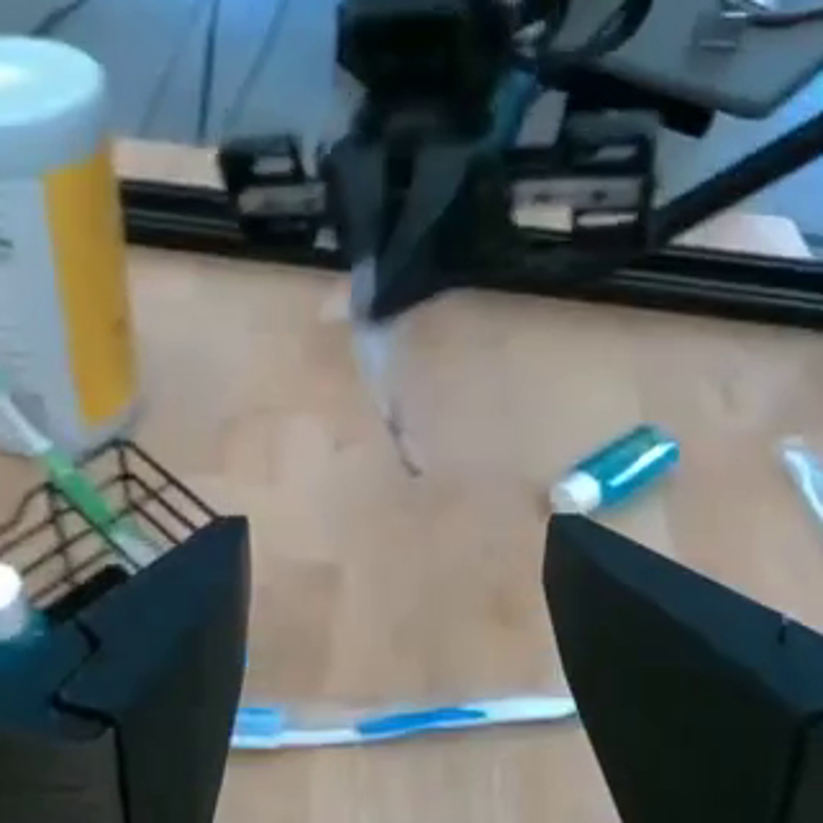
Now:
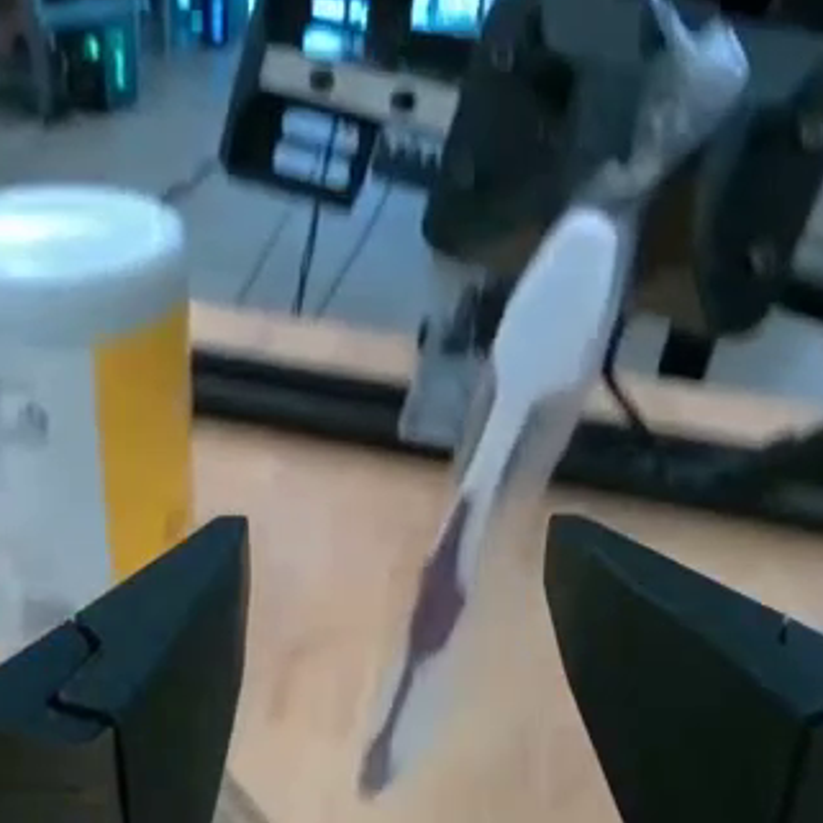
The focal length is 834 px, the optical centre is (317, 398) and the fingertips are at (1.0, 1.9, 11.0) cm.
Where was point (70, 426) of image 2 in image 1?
[29, 246]
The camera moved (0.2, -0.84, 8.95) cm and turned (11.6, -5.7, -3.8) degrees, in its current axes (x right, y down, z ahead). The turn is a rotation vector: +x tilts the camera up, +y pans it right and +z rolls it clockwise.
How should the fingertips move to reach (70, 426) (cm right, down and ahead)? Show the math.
In image 1: (29, 246)
Lens distortion: small
Without the rotation = (29, 246) rotated by (-11.6, 5.7, 3.8) degrees = (128, 403)
Parallax in x = 128 - 70 = 58 px
Pixels from centre = 128 - 317 = -189 px
Depth = (focal length × move right - pixels from centre × move ahead) / parallax = (834 × 0.2 - (-189) × 8.95) / 58 = (166.8 - (-1691.55)) / 58 = 1858.35 / 58 = 32.0 cm
Right of the camera = (x - centre x) × depth / focal length = (70 - 317) × 32.0 / 834 = -9.5 cm
Down from the camera = (y - centre y) × depth / focal length = (426 - 398) × 32.0 / 834 = 1.1 cm
From the fingertips = (right, down, depth) - fingertips = (-9.5, 1.1, 32.0) - (1.0, 1.9, 11.0) = (-10.5, -0.8, 21.0) cm
Is that point where the fingertips would close? no
